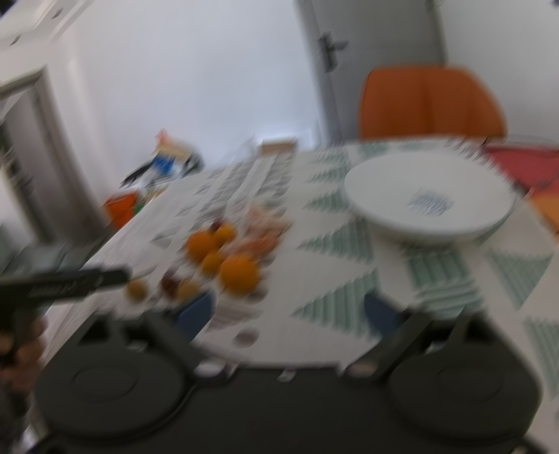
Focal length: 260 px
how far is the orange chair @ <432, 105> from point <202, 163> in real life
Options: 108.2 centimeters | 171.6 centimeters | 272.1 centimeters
171.6 centimeters

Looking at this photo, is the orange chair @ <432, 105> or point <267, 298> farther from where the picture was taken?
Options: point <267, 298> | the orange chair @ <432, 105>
the orange chair @ <432, 105>

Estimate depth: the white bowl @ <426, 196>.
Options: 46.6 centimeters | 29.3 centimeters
29.3 centimeters

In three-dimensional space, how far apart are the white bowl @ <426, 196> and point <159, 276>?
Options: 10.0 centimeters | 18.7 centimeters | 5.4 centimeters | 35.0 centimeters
35.0 centimeters

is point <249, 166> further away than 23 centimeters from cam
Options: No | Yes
Yes

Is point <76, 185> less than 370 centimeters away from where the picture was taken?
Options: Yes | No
Yes

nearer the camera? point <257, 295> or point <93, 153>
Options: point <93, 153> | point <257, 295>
point <257, 295>

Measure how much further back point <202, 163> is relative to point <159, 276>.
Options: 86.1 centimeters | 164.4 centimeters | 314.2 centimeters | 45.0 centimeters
164.4 centimeters

